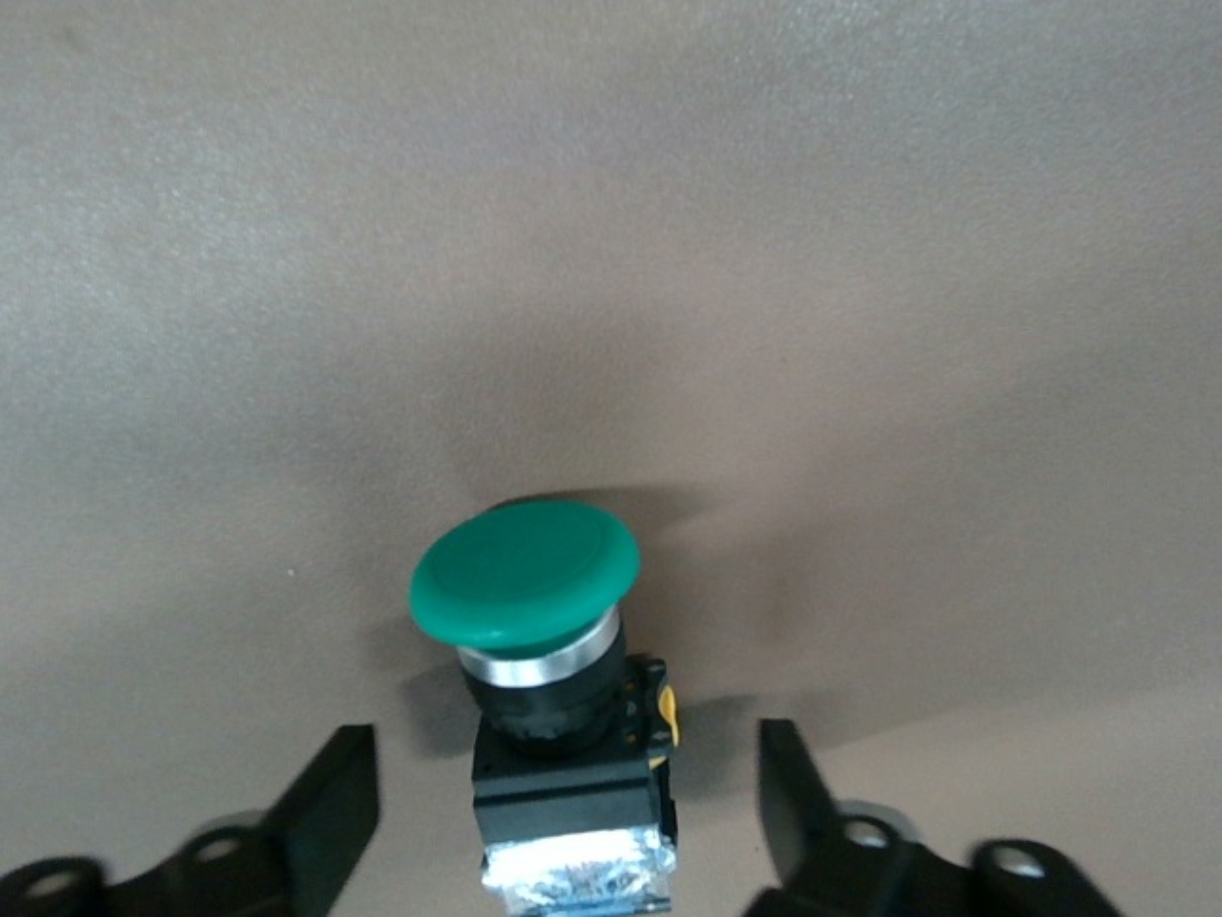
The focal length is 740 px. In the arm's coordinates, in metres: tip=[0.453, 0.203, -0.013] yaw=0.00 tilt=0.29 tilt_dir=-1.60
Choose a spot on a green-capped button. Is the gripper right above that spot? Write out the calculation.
Green-capped button: at (526, 575)
Where the gripper would land: (570, 746)
Offset right in the image ≈ -0.003 m
Offset up in the image ≈ 0.057 m
Image right, in the arm's axes = (cos(yaw), sin(yaw)) = (cos(0.00), sin(0.00)) = (1.000, 0.000)
Image up, in the arm's axes = (-sin(yaw), cos(yaw)) = (0.000, 1.000)
Move = offset right × image right + offset up × image up = -0.003 × (1.000, 0.000) + 0.057 × (0.000, 1.000) = (-0.003, 0.057) m
Goal = tip + move = (0.453, 0.203) + (-0.003, 0.057) = (0.450, 0.260) m
Length of the move = √((-0.003)² + 0.057²) = 0.057 m
Lined up (within 0.02 m)? 0.057 ≥ 0.02, so no
